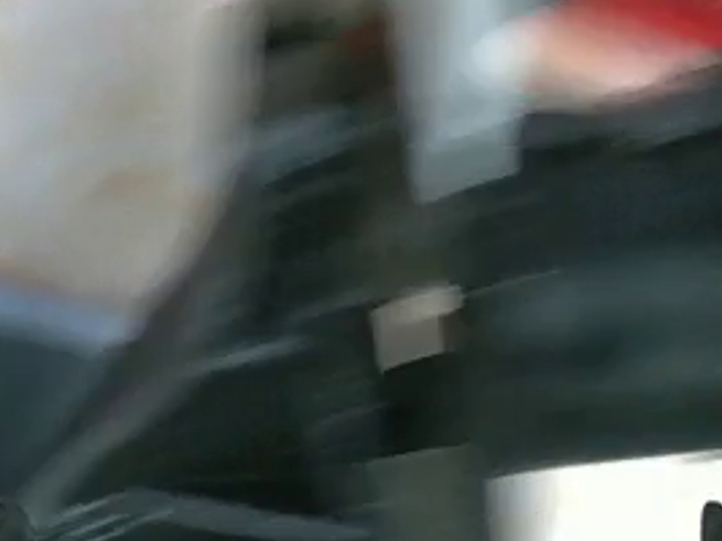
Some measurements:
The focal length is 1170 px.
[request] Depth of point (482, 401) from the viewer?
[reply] about 6.2 in
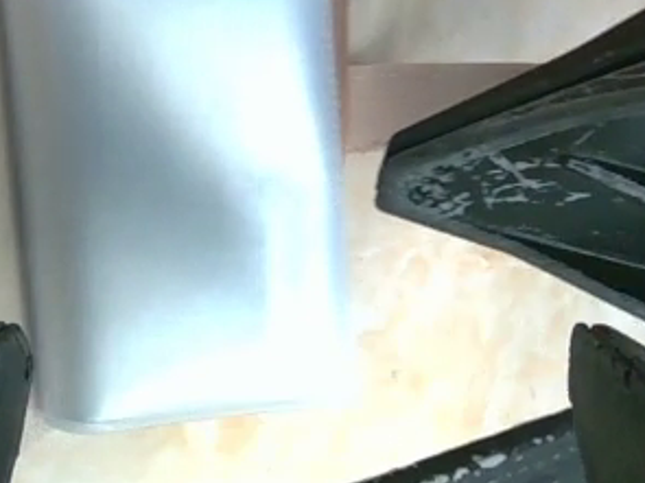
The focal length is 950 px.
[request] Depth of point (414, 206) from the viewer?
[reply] about 7.1 in
